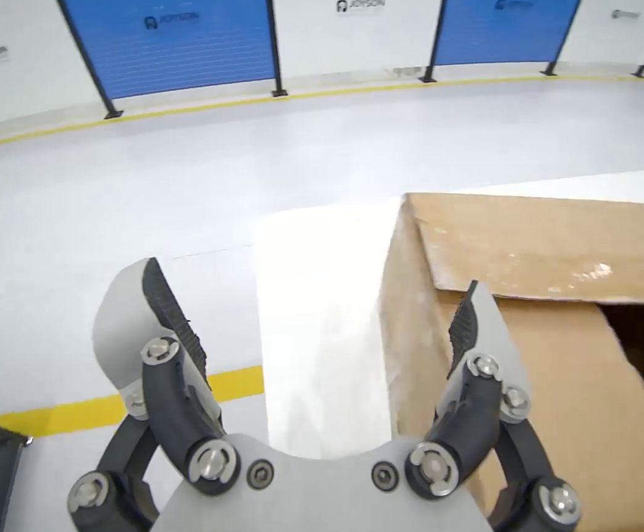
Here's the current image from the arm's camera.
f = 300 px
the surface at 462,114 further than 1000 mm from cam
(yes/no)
Yes

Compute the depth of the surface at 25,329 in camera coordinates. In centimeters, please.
Its depth is about 110.3 cm.

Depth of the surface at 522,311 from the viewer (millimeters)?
Approximately 190 mm.

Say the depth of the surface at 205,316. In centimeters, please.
Roughly 114.4 cm.

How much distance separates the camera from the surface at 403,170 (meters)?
About 1.772 m from the camera.

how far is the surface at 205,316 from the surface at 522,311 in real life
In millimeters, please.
Estimated: 1133 mm.

